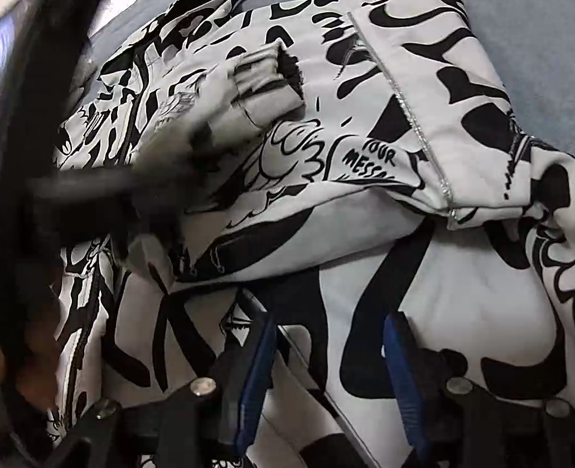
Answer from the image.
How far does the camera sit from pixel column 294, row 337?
14 cm.
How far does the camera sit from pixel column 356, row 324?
13 cm.
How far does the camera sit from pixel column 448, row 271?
12 cm.
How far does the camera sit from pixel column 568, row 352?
8 cm.
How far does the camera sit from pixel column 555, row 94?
13 cm.
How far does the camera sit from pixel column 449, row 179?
12 cm.
